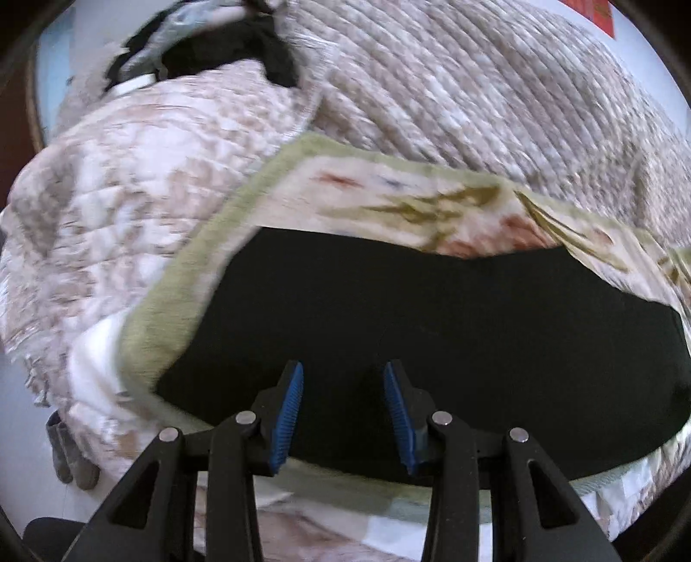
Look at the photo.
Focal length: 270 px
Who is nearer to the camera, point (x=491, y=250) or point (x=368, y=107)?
point (x=491, y=250)
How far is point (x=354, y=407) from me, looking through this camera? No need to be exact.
around 126mm
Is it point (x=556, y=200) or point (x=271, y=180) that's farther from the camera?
point (x=556, y=200)
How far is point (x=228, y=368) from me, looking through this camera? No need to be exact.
around 136mm
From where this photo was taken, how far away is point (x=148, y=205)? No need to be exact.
around 173mm
